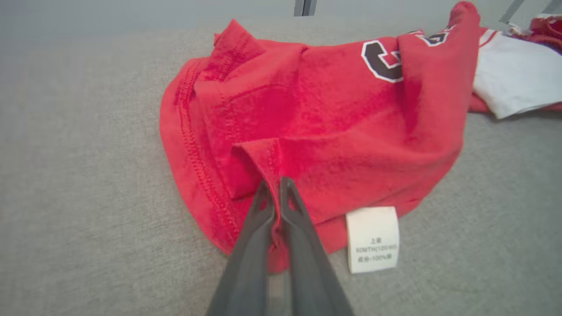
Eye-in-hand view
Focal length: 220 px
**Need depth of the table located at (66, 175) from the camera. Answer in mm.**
about 120 mm

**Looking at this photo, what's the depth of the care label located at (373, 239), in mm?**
about 109 mm

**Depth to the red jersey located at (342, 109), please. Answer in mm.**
about 153 mm

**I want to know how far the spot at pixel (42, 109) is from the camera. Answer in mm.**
about 150 mm

